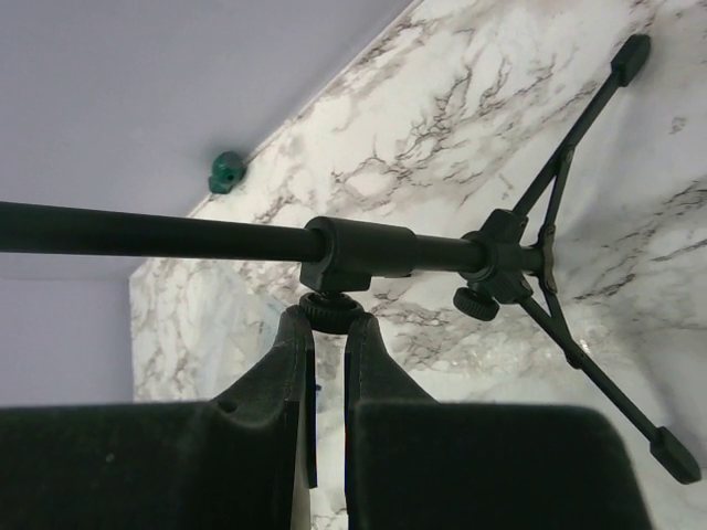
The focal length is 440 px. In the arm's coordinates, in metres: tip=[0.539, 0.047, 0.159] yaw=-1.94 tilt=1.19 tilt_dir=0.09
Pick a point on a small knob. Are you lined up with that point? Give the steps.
Small knob: at (329, 310)
Going straight down, the gripper lands at: (479, 321)
Offset right in the picture ≈ 0.009 m (measured in the arm's xy plane; from this camera angle, the point appears left of the landing spot)
Offset up in the picture ≈ 0.005 m
Picture right, in the arm's axes = (cos(yaw), sin(yaw)) = (cos(-1.94), sin(-1.94)) = (-0.361, -0.933)
Picture up, in the arm's axes = (-sin(yaw), cos(yaw)) = (0.933, -0.361)
Move = offset right × picture right + offset up × picture up = 0.009 × (-0.361, -0.933) + 0.005 × (0.933, -0.361) = (0.001, -0.010) m
Goal = tip + move = (0.539, 0.047) + (0.001, -0.010) = (0.540, 0.037) m
Distance to move = √(0.001² + (-0.010)²) = 0.010 m
Lined up (within 0.02 m)? 0.010 < 0.02, so yes
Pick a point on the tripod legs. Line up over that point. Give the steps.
Tripod legs: at (607, 383)
Going straight down, the gripper lands at: (479, 321)
Offset right in the picture ≈ 0.042 m
Offset up in the picture ≈ -0.029 m
Picture right, in the arm's axes = (cos(yaw), sin(yaw)) = (cos(-1.94), sin(-1.94)) = (-0.361, -0.933)
Picture up, in the arm's axes = (-sin(yaw), cos(yaw)) = (0.933, -0.361)
Move = offset right × picture right + offset up × picture up = 0.042 × (-0.361, -0.933) + (-0.029) × (0.933, -0.361) = (-0.042, -0.029) m
Goal = tip + move = (0.539, 0.047) + (-0.042, -0.029) = (0.497, 0.018) m
Distance to move = √((-0.042)² + (-0.029)²) = 0.051 m
Lined up before moving (within 0.02 m)? 0.051 ≥ 0.02, so no
